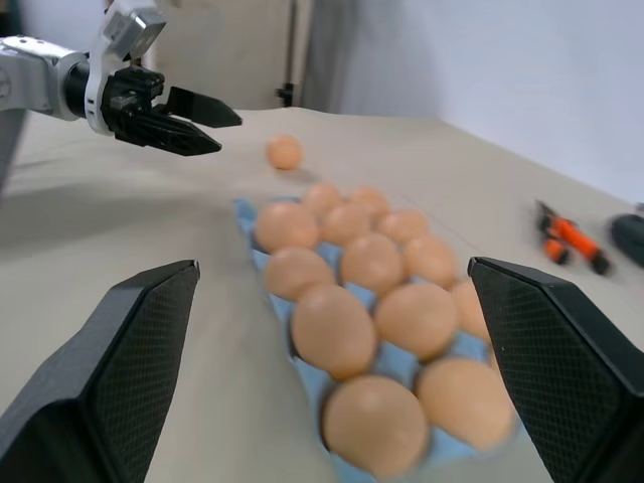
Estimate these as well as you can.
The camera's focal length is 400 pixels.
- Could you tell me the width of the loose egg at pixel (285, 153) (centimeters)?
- My estimate is 4 centimeters.
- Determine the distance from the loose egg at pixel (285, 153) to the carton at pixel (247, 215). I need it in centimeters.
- Somewhere around 17 centimeters.
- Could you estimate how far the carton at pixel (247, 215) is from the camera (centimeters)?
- The carton at pixel (247, 215) sits about 32 centimeters away.
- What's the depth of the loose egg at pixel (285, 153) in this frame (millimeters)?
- 473 millimeters, roughly.
